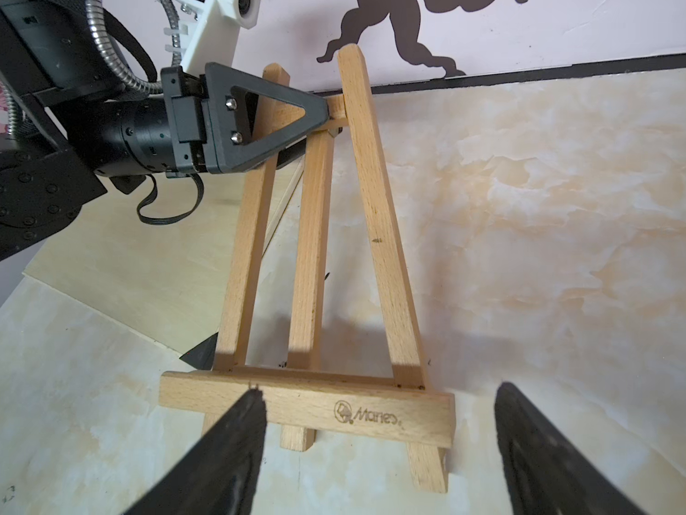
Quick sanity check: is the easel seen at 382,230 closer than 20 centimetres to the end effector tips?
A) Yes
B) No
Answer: A
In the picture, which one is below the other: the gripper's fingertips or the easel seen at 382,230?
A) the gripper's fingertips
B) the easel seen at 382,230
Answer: A
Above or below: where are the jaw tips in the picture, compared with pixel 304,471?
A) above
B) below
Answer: A
